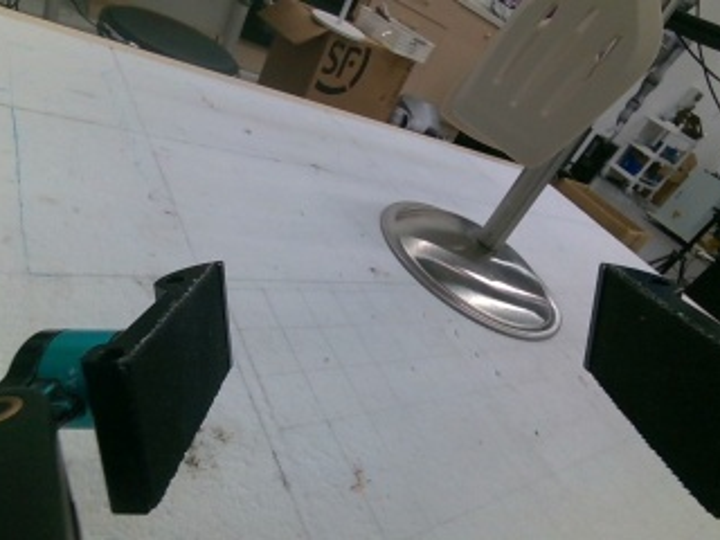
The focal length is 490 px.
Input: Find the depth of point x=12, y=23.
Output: ~31.8 centimetres
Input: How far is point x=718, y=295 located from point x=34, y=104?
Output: ~344.2 centimetres
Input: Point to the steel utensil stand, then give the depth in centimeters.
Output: x=471, y=271, 32.3 centimetres
